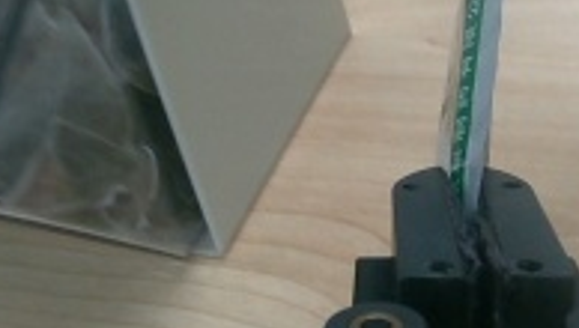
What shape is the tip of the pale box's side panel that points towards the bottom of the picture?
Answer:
A pointed corner
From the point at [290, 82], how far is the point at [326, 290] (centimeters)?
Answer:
8.8cm
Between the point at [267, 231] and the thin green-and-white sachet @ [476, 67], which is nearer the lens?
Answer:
the thin green-and-white sachet @ [476, 67]
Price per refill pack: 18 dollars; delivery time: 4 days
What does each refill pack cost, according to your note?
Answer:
18 dollars
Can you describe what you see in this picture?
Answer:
A black gripper holds a thin green and white item upright over a light wooden surface, next to a pale box with clear crinkled plastic inside.
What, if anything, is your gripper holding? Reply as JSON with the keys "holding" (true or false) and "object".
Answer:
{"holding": true, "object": "thin green and white strip or packet"}
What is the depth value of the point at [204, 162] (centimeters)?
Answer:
21.0cm
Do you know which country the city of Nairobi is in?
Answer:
Kenya
